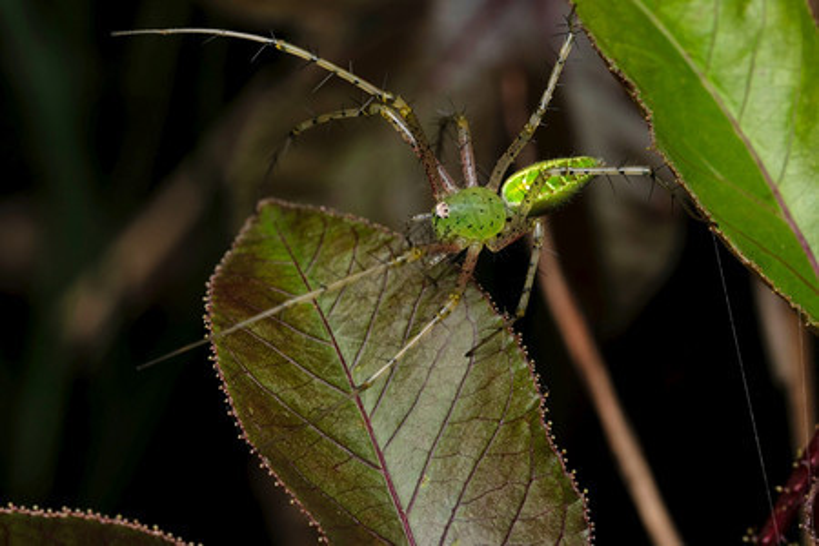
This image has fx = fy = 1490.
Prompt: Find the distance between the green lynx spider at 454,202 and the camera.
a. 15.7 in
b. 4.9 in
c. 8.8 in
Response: b

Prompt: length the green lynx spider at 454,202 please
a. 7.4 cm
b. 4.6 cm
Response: b

